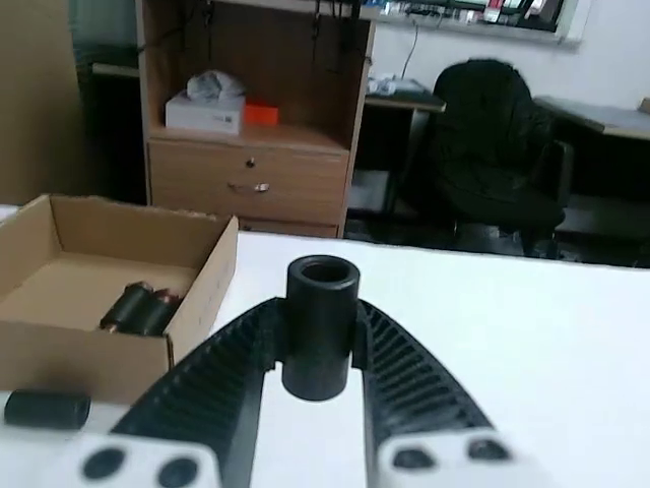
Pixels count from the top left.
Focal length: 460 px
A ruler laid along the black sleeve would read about 0.042 meters.
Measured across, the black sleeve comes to 0.019 meters.
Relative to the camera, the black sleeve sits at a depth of 0.122 meters.
